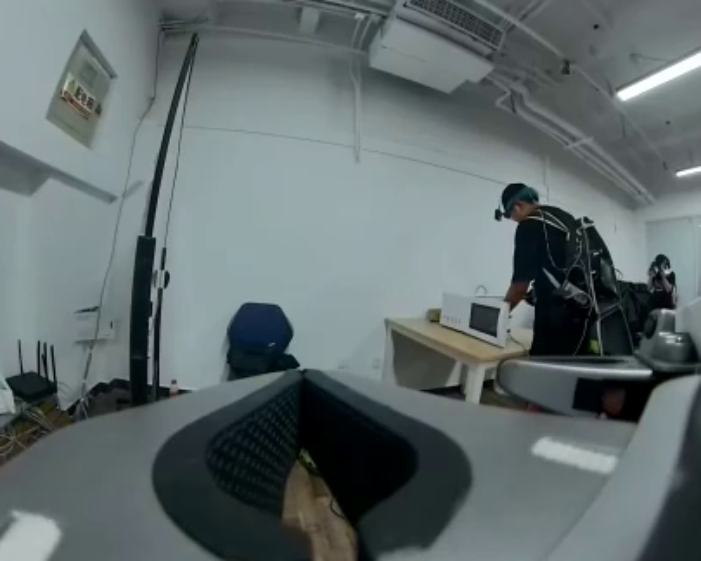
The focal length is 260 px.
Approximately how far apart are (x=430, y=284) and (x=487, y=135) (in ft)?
6.08

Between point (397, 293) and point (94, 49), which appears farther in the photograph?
point (397, 293)

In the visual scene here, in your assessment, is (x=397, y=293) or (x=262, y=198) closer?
(x=262, y=198)

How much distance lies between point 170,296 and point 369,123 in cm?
220.6

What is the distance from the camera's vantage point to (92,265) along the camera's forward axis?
1.23 meters

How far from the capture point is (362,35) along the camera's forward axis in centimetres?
179.6

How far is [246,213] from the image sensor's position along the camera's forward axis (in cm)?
180.5

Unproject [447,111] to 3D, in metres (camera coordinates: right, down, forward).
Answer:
(1.083, -1.729, 2.385)

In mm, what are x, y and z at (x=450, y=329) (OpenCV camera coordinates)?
(765, 381, 1984)

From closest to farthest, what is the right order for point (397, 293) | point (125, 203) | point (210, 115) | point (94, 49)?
point (94, 49) < point (125, 203) < point (210, 115) < point (397, 293)

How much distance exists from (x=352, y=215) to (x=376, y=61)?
54.96 inches

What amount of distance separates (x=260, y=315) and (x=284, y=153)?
1.28m

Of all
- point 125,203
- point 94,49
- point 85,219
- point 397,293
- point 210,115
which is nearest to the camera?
point 94,49

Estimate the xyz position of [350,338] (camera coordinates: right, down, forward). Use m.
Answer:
(0.005, 0.485, 2.191)

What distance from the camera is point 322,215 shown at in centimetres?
201.6

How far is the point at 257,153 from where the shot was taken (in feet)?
5.84

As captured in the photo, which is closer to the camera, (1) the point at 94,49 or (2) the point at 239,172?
(1) the point at 94,49

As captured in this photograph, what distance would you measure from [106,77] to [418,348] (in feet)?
10.47

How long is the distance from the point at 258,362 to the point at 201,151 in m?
1.61

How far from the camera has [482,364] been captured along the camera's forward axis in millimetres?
1359

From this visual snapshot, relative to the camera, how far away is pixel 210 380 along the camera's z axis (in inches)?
71.19

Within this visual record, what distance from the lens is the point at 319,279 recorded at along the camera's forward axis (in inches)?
80.83

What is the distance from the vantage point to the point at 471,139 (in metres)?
2.51
